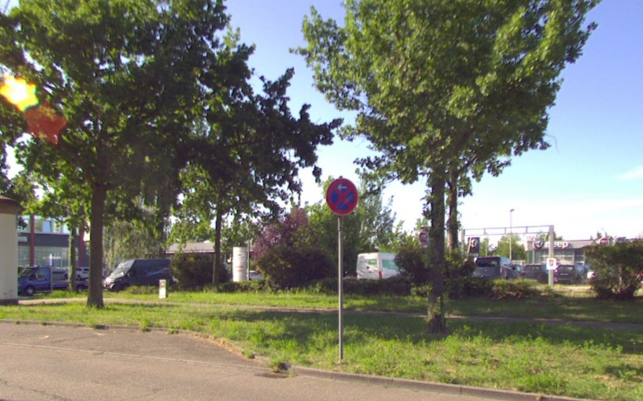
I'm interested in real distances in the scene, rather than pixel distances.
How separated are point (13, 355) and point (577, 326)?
11.5 metres

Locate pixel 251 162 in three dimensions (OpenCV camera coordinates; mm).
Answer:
(-2561, -1319, 22597)

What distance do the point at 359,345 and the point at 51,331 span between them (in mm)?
8737

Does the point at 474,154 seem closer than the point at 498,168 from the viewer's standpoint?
Yes

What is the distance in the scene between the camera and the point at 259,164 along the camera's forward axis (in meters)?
22.6

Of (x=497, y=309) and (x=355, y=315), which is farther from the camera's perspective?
(x=497, y=309)

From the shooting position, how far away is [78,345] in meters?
12.9

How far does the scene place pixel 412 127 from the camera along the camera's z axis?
12.5m

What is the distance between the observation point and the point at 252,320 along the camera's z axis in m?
16.6

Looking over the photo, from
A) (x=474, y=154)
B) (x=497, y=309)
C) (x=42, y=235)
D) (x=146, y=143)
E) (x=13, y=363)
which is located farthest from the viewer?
(x=42, y=235)

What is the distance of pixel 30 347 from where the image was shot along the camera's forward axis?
12510 mm

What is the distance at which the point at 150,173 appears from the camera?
16.1m

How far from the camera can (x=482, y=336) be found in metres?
11.8

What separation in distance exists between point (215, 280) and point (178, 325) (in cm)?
1308

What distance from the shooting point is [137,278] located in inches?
1950

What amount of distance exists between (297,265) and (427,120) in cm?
1506

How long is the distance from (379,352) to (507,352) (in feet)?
6.78

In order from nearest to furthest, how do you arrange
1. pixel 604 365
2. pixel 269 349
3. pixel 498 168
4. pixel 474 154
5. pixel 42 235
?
pixel 604 365 → pixel 269 349 → pixel 474 154 → pixel 498 168 → pixel 42 235

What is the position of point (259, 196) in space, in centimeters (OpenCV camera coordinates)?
(-256, -12, 2553)

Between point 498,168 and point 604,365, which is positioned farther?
point 498,168

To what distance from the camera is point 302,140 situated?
18.5 m

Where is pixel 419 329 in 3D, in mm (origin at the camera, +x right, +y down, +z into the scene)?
(2088, 2699, 13270)

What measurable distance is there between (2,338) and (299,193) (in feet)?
32.7
